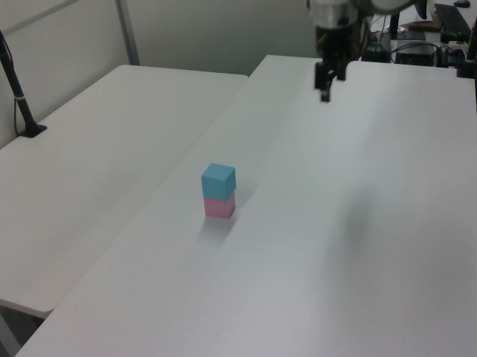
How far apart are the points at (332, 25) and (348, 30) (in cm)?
4.0
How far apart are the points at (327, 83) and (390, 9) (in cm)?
21.7
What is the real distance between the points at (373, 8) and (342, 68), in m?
0.267
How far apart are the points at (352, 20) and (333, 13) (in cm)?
4.7
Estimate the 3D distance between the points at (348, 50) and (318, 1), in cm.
18.1
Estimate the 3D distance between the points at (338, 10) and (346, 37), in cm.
6.6
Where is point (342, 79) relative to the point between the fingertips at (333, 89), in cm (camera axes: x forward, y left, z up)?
2.1, -2.5, 2.8
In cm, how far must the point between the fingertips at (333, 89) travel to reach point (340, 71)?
4.8
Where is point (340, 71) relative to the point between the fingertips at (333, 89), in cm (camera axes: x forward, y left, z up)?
1.0, -1.7, 4.5
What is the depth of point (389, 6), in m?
0.753
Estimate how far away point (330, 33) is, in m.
0.902
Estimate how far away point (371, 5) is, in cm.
76.3
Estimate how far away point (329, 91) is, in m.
0.976
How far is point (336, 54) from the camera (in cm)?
94.9
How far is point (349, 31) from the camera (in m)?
0.903
